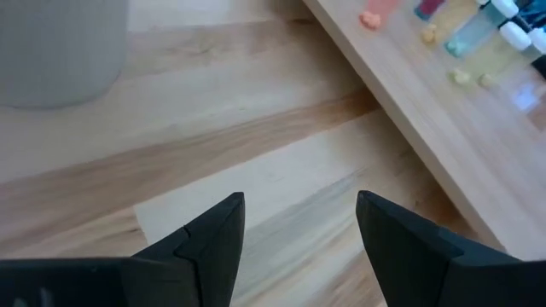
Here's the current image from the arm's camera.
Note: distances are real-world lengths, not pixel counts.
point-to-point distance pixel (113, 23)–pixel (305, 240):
17.7 centimeters
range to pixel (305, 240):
19.1 centimeters
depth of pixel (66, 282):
3.6 centimeters
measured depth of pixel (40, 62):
13.6 centimeters
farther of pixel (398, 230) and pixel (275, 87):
pixel (275, 87)
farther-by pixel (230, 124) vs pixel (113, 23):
5.9 centimeters
